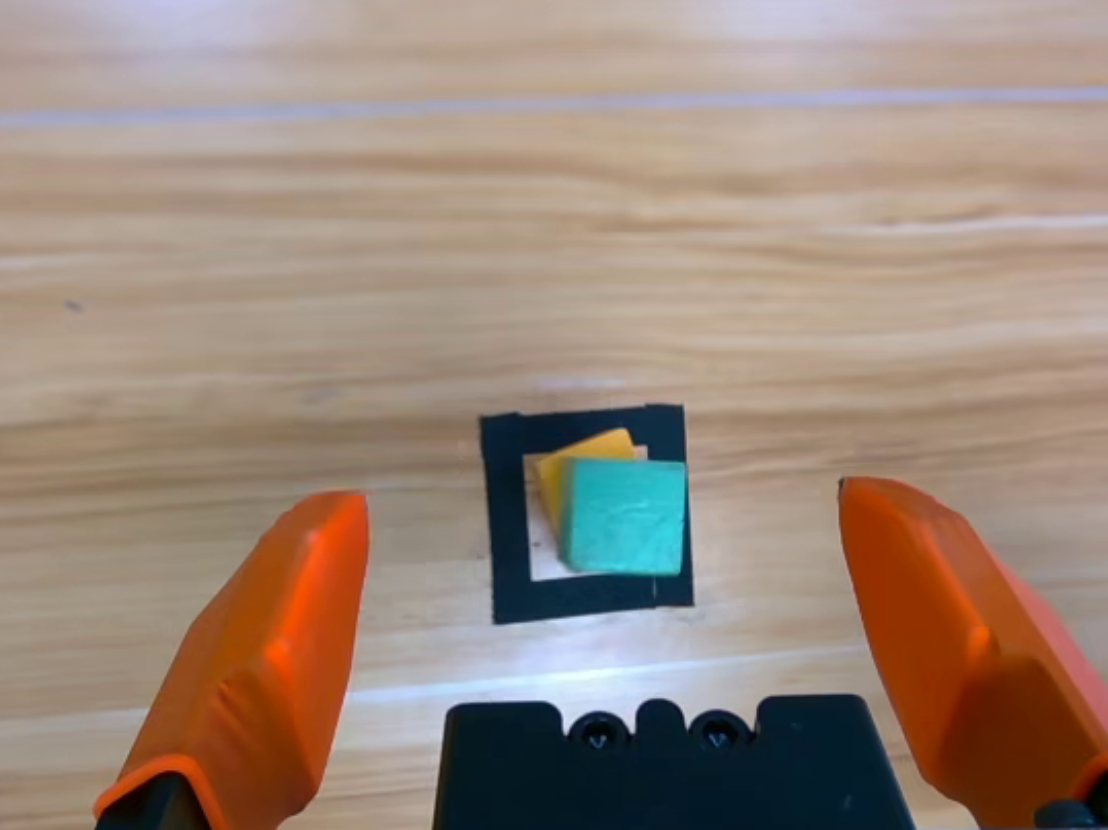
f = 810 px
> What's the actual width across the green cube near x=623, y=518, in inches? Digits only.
1.7
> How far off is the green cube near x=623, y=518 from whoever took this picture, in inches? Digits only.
11.2
